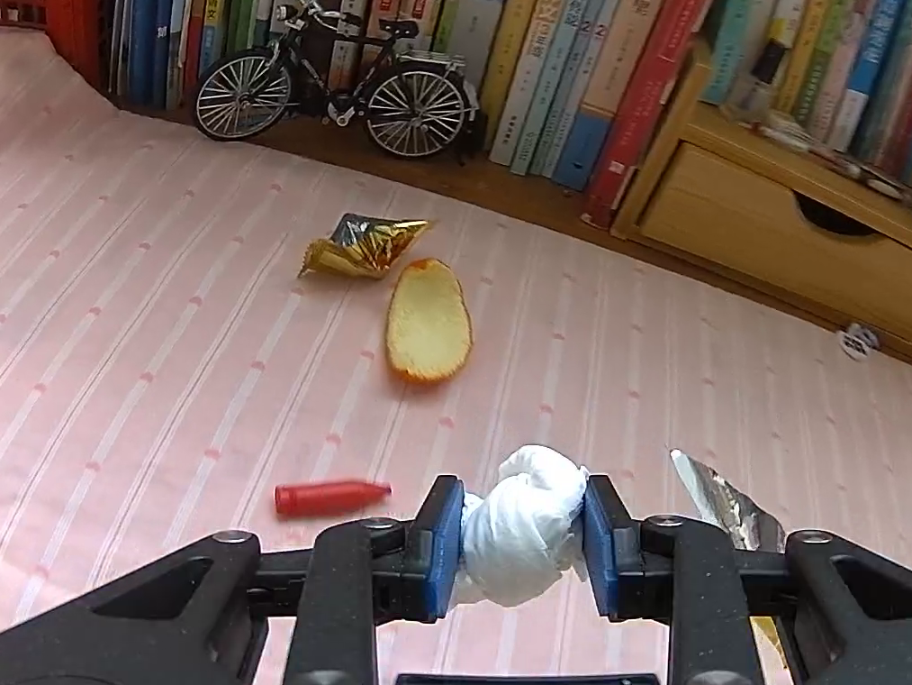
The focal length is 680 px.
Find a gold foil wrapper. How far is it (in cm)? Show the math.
Pixel: (363, 248)
Edge pixels: (365, 277), (368, 217)
Size in the image = sqrt((368 - 365)^2 + (277 - 217)^2) = 60 px
True size ≈ 3.0 cm
Depth = focal length * true size / size in the image = 680 * 3.0 / 60 = 34.0 cm
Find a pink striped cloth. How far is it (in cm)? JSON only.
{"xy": [73, 353], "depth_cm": 25.3}
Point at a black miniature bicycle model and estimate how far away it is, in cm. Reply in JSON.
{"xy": [413, 101], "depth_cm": 39.9}
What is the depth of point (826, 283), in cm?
43.0
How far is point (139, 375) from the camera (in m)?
0.26
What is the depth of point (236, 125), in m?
0.38
